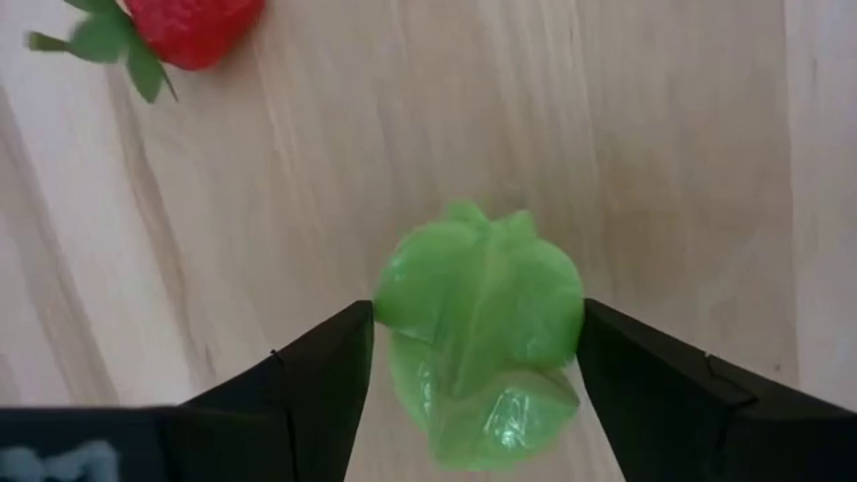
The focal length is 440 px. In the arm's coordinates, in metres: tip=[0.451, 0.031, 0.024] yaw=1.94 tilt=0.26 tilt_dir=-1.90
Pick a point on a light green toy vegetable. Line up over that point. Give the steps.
Light green toy vegetable: at (480, 293)
Where the gripper would land: (472, 317)
Gap right in the image: about 0.002 m
Gap up in the image: about 0.009 m
Image right, in the arm's axes = (cos(yaw), sin(yaw)) = (cos(1.94), sin(1.94)) = (-0.361, 0.933)
Image up, in the arm's axes = (-sin(yaw), cos(yaw)) = (-0.933, -0.361)
Move = gap right * image right + gap up * image up = 0.002 * (-0.361, 0.933) + 0.009 * (-0.933, -0.361) = (-0.009, -0.001) m
Goal = tip + move = (0.451, 0.031) + (-0.009, -0.001) = (0.442, 0.030) m
Length of the move = sqrt((-0.009)^2 + (-0.001)^2) = 0.009 m
Lined up to begin with (within 0.02 m)? 0.009 < 0.02, so yes
